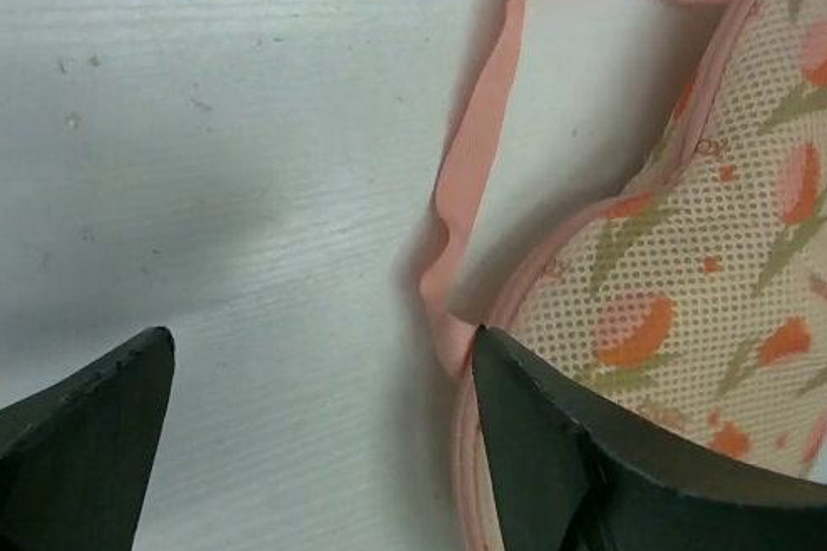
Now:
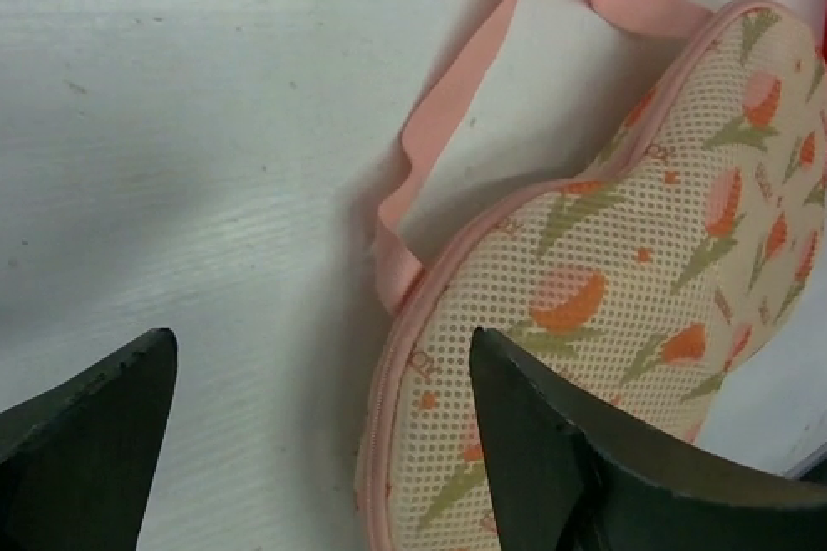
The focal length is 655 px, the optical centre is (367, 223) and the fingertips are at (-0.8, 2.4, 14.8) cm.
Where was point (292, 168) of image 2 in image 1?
[398, 180]
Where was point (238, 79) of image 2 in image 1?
[349, 95]
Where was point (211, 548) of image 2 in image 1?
[317, 549]
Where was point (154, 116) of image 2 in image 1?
[271, 131]
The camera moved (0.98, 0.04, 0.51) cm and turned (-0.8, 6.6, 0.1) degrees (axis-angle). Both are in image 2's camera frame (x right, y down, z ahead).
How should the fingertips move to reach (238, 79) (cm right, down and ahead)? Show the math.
Match in image 1: (349, 95)
Lens distortion: small
Corrected for the turn = (349, 95) rotated by (0.8, -6.6, -0.1) degrees = (273, 84)
Disparity in x = 273 - 238 = 35 px
Pixels from centre = 273 - 367 = -94 px
Depth = (focal length × move right - pixels from centre × move ahead) / disparity = (655 × 0.98 - (-94) × 0.51) / 35 = (641.9 - (-47.94)) / 35 = 689.84 / 35 = 19.7 cm
Right of the camera = (x - centre x) × depth / focal length = (238 - 367) × 19.7 / 655 = -3.9 cm
Down from the camera = (y - centre y) × depth / focal length = (79 - 223) × 19.7 / 655 = -4.3 cm
From the fingertips = (right, down, depth) - fingertips = (-3.9, -4.3, 19.7) - (-0.8, 2.4, 14.8) = (-3.1, -6.7, 4.9) cm
Between the fingers? no
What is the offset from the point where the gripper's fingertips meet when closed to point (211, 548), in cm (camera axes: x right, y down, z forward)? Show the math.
Match in image 1: (317, 549)
Lens distortion: small, but the parallax is too slight for a reliable depth
Depth ≈ 22.5 cm
Right of the camera = (x - centre x) × depth / focal length = (211 - 367) × 22.5 / 655 = -5.4 cm
Down from the camera = (y - centre y) × depth / focal length = (548 - 223) × 22.5 / 655 = 11.2 cm
From the fingertips = (right, down, depth) - fingertips = (-5.4, 11.2, 22.5) - (-0.8, 2.4, 14.8) = (-4.6, 8.8, 7.7) cm
Between the fingers? no
